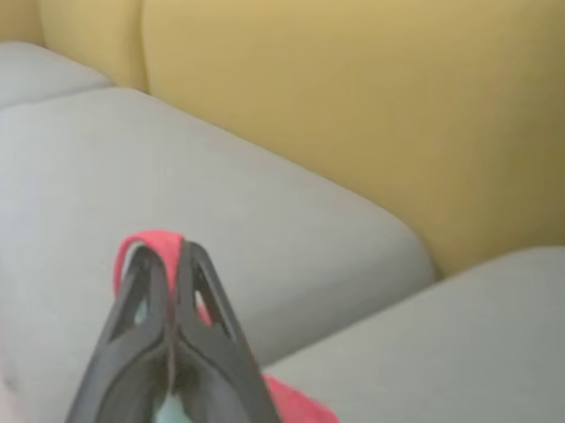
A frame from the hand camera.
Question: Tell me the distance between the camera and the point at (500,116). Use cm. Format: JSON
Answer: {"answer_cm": 73.2}

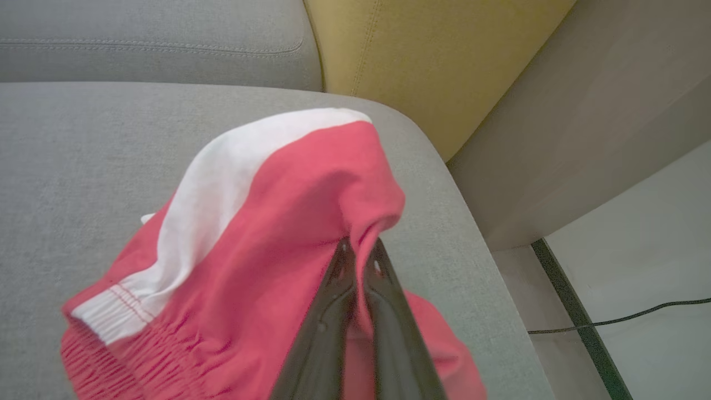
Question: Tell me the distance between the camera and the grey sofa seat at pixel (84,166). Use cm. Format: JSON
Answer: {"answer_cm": 18.9}

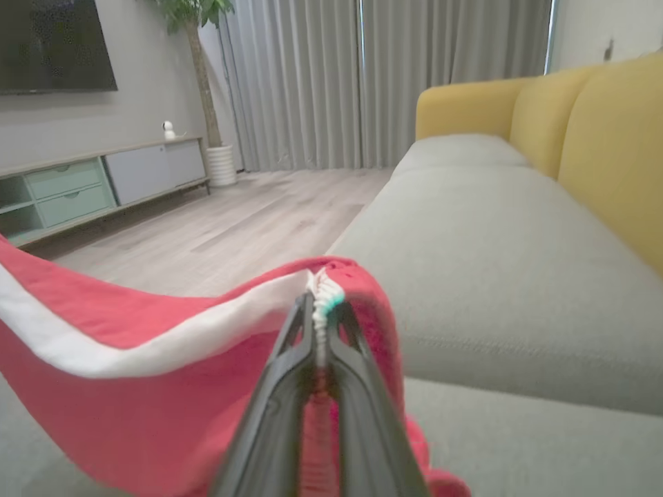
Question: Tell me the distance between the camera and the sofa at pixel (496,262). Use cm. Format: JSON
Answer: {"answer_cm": 53.4}

